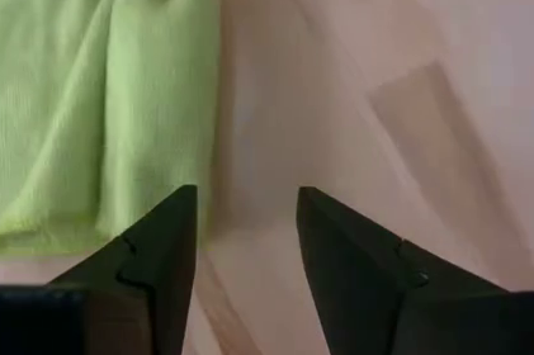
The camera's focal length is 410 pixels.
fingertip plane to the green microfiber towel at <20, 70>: 9.4 centimetres
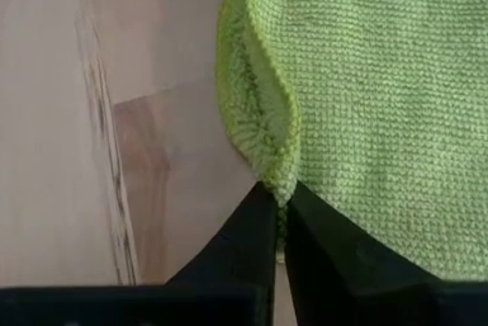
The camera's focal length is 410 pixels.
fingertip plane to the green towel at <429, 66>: 2.0 centimetres
